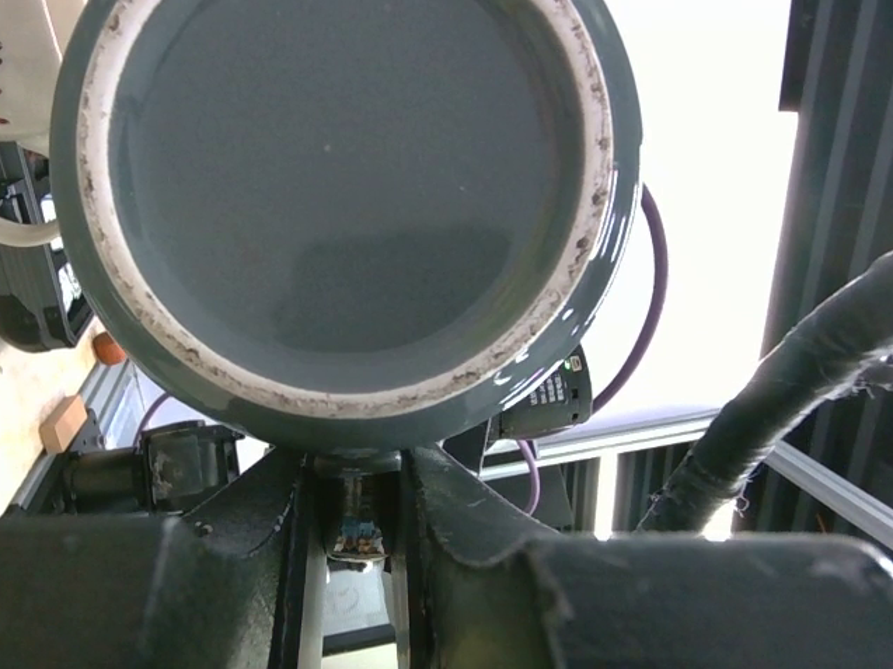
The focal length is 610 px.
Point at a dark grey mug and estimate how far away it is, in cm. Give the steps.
Position in the image: (346, 164)
Edges: (62, 226), (627, 226)
Span in the image = 627 - 62 = 565 px
Real span: about 8.8 cm
Depth = focal length * real span / span in the image = 610 * 8.8 / 565 = 9.5 cm
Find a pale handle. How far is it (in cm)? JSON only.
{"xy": [13, 234], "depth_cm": 27.0}
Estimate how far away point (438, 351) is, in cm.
9.7
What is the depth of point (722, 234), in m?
0.899
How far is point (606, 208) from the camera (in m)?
0.092
